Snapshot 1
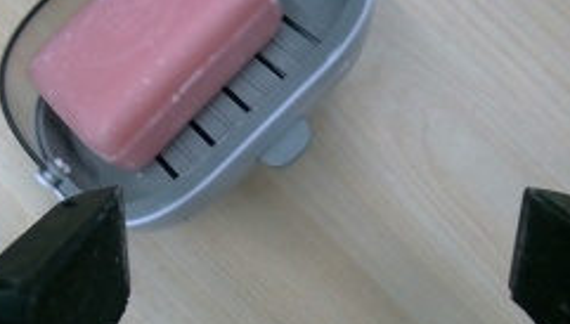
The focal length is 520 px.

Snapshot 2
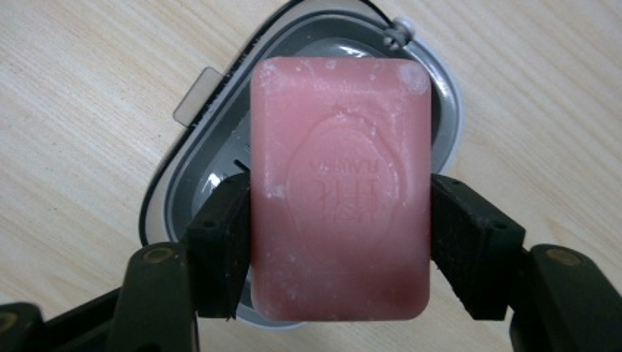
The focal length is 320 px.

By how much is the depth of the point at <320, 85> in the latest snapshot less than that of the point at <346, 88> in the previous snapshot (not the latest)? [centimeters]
14.5
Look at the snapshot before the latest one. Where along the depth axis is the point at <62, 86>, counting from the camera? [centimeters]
17.0
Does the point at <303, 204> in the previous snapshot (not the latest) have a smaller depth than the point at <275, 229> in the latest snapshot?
No.
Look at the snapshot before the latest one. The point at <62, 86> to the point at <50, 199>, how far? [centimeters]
6.5
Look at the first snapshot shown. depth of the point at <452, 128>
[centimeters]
22.4
